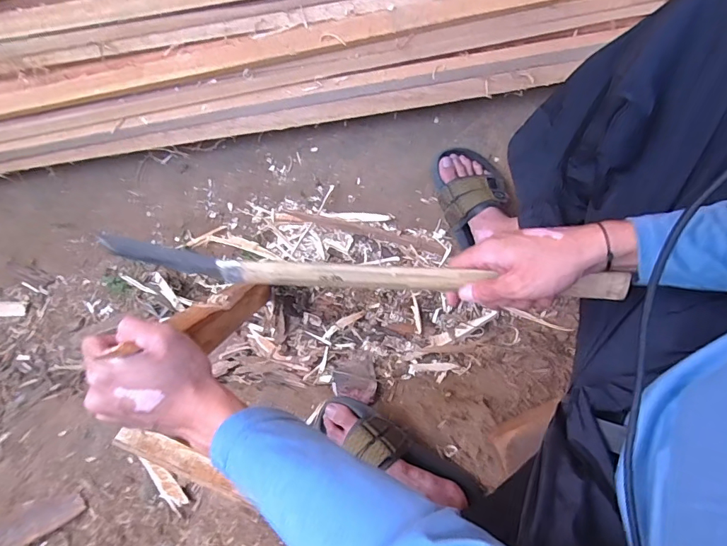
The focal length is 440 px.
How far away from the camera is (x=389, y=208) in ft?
2.64

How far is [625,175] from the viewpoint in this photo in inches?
17.81

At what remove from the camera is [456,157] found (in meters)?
0.76

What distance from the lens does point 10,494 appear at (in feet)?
2.41

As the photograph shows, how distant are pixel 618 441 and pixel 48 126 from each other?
86.6cm

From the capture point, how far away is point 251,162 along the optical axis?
81.0cm

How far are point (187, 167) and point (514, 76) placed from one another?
0.58 meters

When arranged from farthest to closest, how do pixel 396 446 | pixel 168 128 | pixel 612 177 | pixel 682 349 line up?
1. pixel 168 128
2. pixel 396 446
3. pixel 612 177
4. pixel 682 349

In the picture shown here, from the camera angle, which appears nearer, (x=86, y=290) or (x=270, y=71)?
(x=270, y=71)

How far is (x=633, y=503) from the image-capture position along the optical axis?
1.089 ft

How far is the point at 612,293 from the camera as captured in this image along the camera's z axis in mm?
418

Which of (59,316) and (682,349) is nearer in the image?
(682,349)

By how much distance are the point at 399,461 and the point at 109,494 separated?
0.47m

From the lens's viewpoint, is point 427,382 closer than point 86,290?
Yes

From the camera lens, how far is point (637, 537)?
317 mm

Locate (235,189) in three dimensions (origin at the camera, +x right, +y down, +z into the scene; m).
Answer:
(-0.239, -0.156, 0.823)

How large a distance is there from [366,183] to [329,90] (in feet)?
0.60

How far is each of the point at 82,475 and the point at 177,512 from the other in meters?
0.18

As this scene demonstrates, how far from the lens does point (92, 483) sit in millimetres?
704

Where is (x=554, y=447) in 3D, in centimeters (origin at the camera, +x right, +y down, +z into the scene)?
(17.0, 15.6, 39.2)

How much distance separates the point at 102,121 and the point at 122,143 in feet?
0.15

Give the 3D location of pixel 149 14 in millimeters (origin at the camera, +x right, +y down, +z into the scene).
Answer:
(-290, -350, 594)

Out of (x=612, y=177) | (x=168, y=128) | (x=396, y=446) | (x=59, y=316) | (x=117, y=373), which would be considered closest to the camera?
(x=117, y=373)
